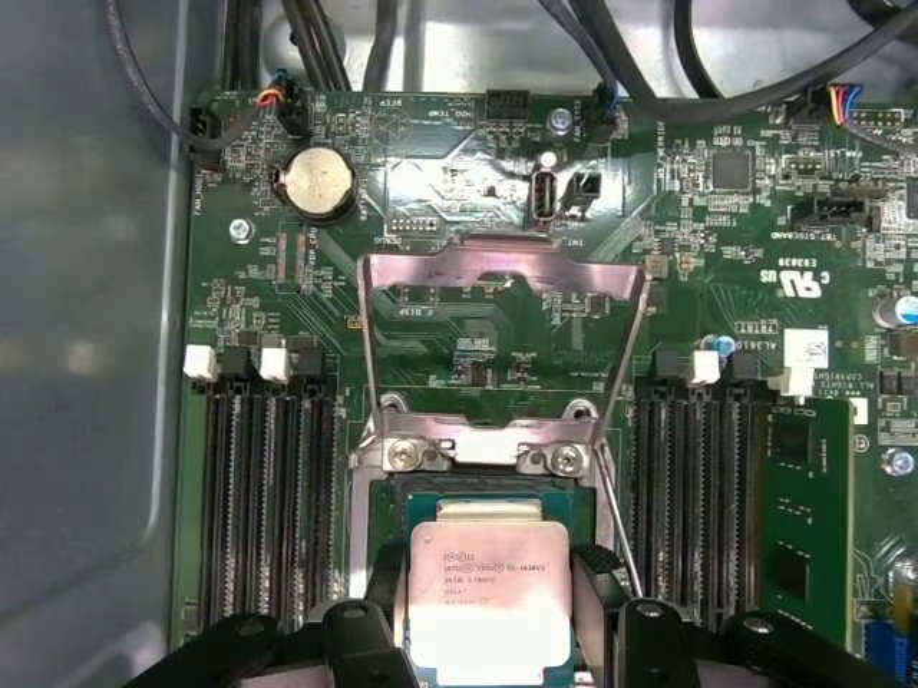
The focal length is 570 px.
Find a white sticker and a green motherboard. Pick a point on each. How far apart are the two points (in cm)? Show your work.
White sticker: pixel (805, 344), depth ~ 16.7 cm
Green motherboard: pixel (769, 225), depth ~ 16.9 cm
Difference in the image plane ~ 3.7 cm
Depth difference = 16.9 - 16.7 = 0.2 cm
Total distance = sqrt(difference in the image plane**2 + depth difference**2) = sqrt(3.7**2 + 0.2**2) = 3.7 cm
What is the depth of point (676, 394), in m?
0.161
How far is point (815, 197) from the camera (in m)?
0.158
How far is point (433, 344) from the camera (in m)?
0.168
